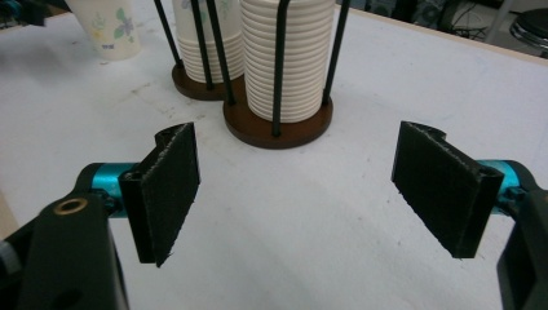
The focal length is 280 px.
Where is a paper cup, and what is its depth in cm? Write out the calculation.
Position in the image: (104, 16)
Edge pixels: (86, 32), (133, 20)
Span in the image = √((133 − 86)² + (32 − 20)²) = 49 px
Physical span ≈ 5.9 cm
Depth = focal length × physical span ÷ span in the image = 280 × 5.9 ÷ 49 = 33.7 cm
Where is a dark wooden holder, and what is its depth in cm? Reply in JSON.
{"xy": [248, 125], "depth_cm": 25.4}
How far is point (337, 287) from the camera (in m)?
0.17
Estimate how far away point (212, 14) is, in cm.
21.5
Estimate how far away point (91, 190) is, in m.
0.08
